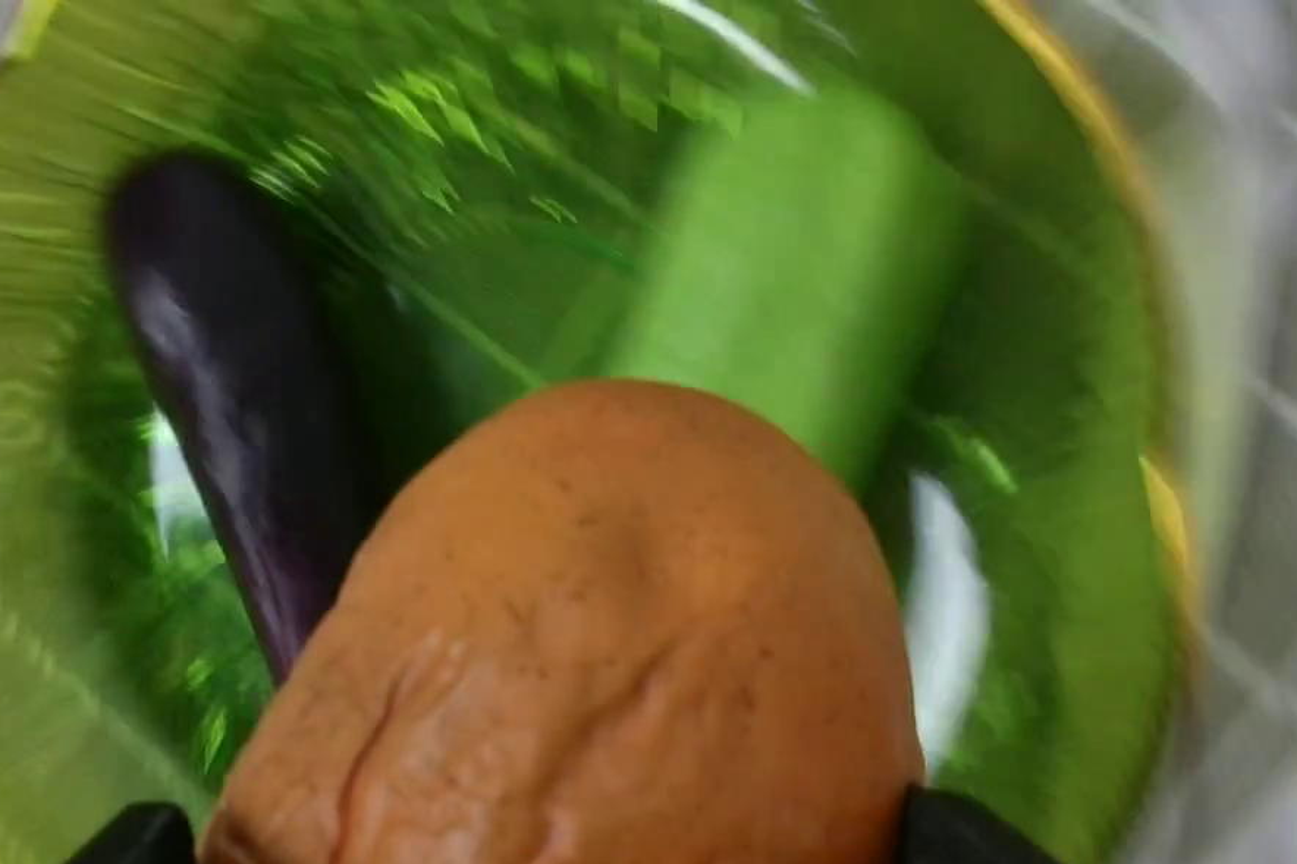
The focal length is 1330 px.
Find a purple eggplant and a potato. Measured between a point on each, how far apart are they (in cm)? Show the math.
Purple eggplant: pixel (244, 364), depth ≈ 26.2 cm
Potato: pixel (550, 833), depth ≈ 9.6 cm
Gap in the image plane ≈ 7.9 cm
Depth gap = 26.2 - 9.6 = 16.6 cm
Total distance = √(gap in the image plane² + depth gap²) = √(7.9² + 16.6²) = 18.4 cm
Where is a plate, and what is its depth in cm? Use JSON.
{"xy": [459, 129], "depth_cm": 28.6}
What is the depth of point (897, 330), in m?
0.239
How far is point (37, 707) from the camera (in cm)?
29.1
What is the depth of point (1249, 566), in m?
0.254
